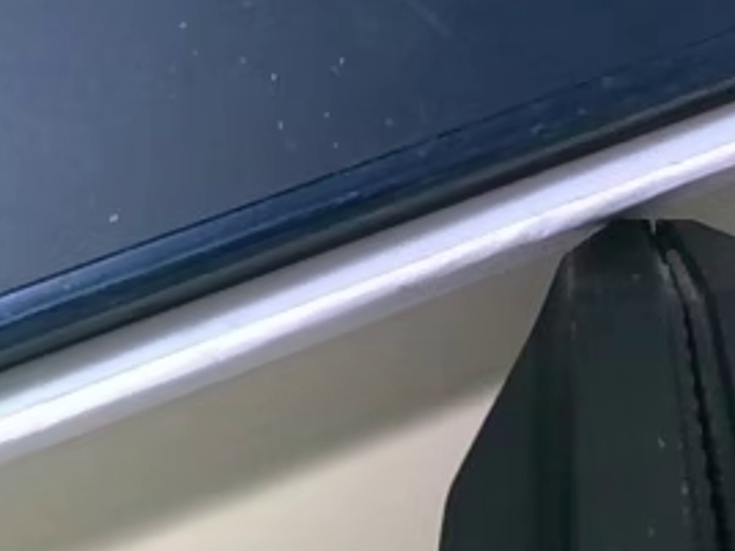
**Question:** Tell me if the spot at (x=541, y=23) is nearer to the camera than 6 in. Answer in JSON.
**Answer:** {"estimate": true}

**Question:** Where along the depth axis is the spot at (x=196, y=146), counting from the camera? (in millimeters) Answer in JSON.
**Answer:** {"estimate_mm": 85}

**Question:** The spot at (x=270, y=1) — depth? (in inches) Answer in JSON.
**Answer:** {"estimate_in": 3.4}

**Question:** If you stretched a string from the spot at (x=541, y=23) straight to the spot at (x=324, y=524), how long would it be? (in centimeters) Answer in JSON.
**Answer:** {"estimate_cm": 4.8}

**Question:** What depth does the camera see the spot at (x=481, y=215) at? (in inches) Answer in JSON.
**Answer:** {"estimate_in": 3.4}

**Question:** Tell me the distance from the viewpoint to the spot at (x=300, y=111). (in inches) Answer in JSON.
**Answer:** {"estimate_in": 3.4}

